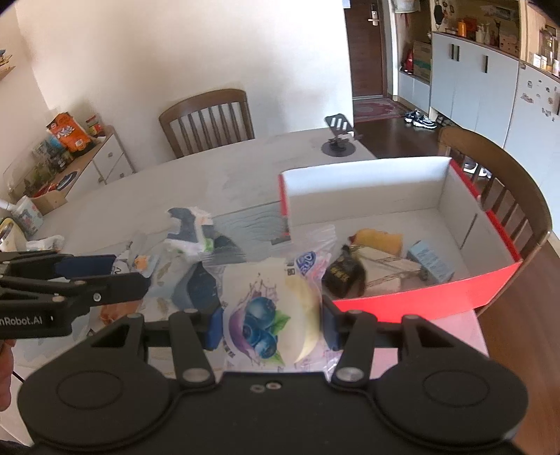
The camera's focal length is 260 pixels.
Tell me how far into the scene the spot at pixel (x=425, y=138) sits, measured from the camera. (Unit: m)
1.956 m

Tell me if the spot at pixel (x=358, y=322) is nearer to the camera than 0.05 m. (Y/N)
N

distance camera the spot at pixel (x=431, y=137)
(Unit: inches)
77.4 in

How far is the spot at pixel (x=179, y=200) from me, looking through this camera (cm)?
56.4 cm

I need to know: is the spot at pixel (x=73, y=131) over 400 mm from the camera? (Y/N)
Y

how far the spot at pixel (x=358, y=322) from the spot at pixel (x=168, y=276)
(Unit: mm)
394 mm

